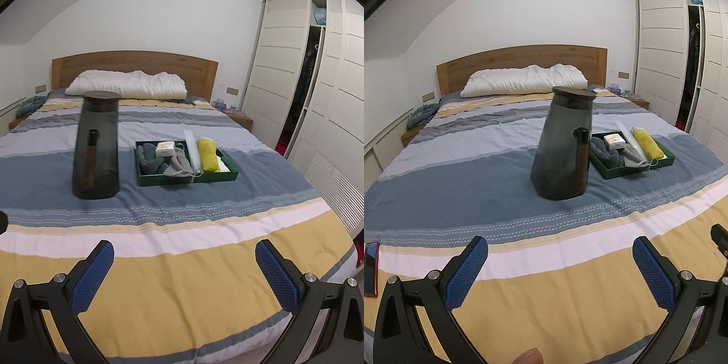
Say the depth of point [645, 135]. I need it in inches. No need to be exact.
Answer:
22 in
Compared with point [411, 230], is the teal cloth @ [422, 113] closer to the camera? True or false?
Answer:
false
Depth estimate for point [524, 66], please. I need it in inches. No need to be exact.
Answer:
57 in
Point [601, 85] and point [485, 162]: which one is nearer to the camera?
Answer:
point [485, 162]
If I'm looking through this camera, how far away is point [547, 148], in inches? No need to be exact.
Answer:
14 in
Give the depth of point [528, 188] relative to the camera. I need it in inches. No need to be exact.
Answer:
16 in
The teal cloth @ [422, 113] and point [528, 188]: distance, in inches? No need to be exact.
Answer:
64 in
Between point [547, 148] and point [524, 66], what's the distance, in inches? No need to be exact.
Answer:
61 in
